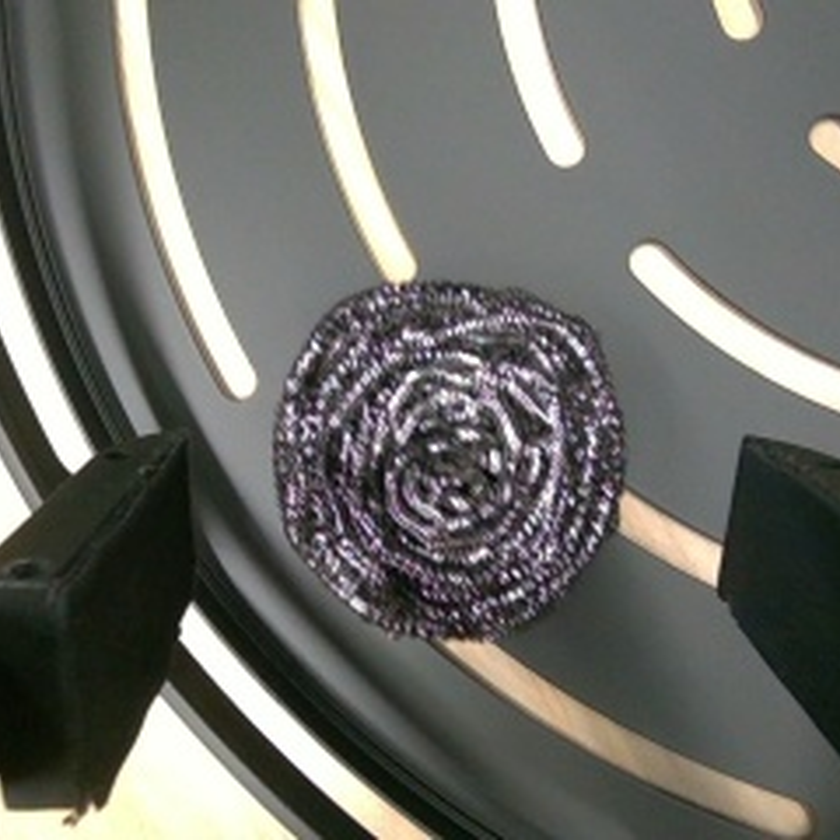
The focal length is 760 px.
width check, the round steel-wool scourer located at (449,418) vs 2 centimeters: is it wider
(Y/N)
Y.
Estimate the distance between the camera and the round steel-wool scourer located at (449,418). Report lengths in centimeters. Round it.
12
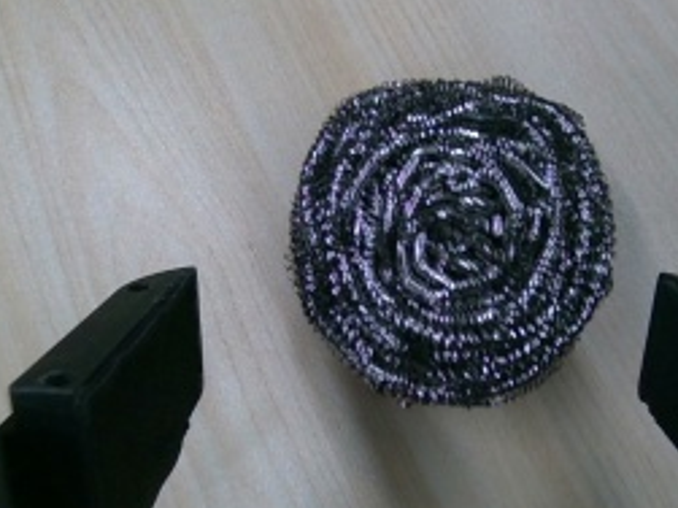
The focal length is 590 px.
Estimate the distance between the camera and the round steel-wool scourer located at (455,228). Report lengths in centimeters. Round it.
9
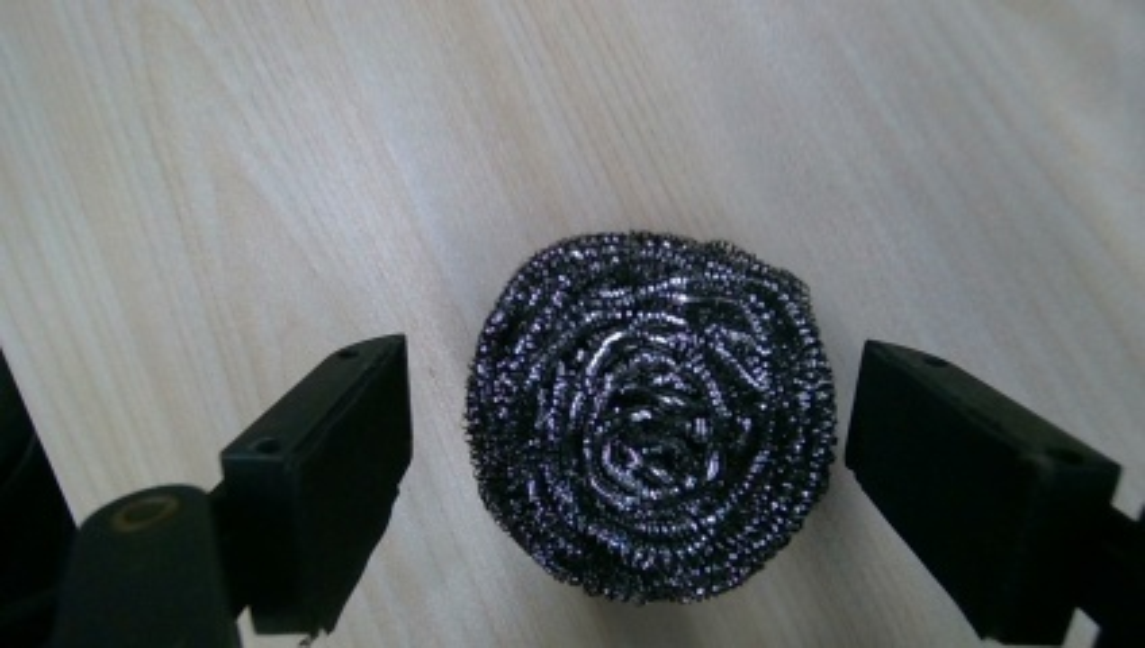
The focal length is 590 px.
Estimate the distance between the camera and the round steel-wool scourer located at (649,403). Report lengths in centimeters. Round it.
8
